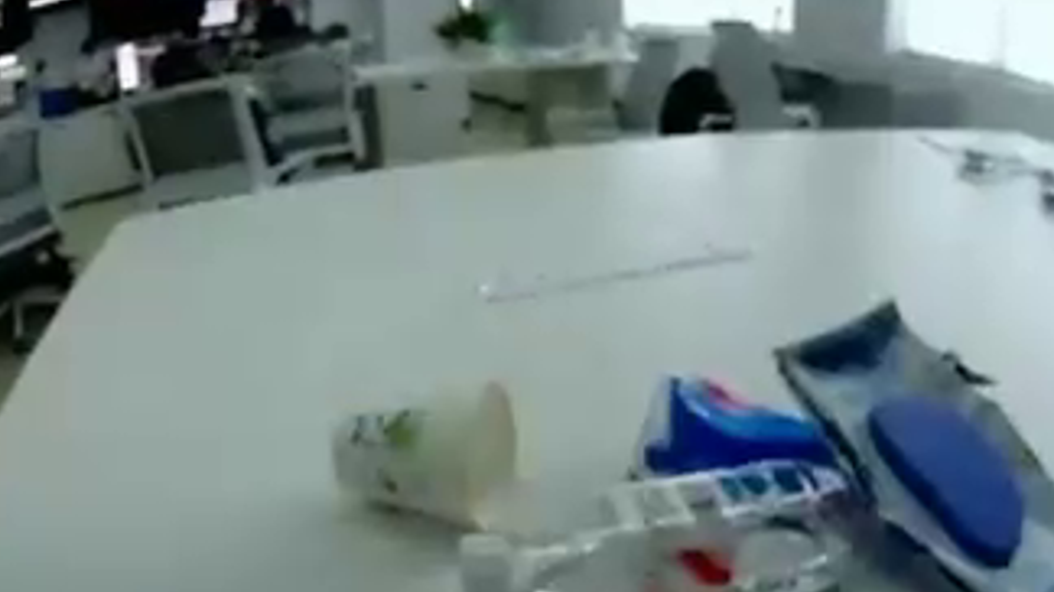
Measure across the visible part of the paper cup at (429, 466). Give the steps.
Real size ~ 5.8 cm
Endpoints: (414, 403), (442, 517)
Size in pixels = sqrt((442 - 414)**2 + (517 - 403)**2) = 117 px
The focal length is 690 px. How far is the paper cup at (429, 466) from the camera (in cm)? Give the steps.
Depth = focal length * real size / size in pixels = 690 * 5.8 / 117 = 34.2 cm
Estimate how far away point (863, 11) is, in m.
2.560
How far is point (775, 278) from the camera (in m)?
0.633
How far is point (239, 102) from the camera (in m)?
1.873
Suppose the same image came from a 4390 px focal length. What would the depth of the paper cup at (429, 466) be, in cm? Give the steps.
Depth = focal length * real size / size in pixels = 4390 * 5.8 / 117 = 217.6 cm
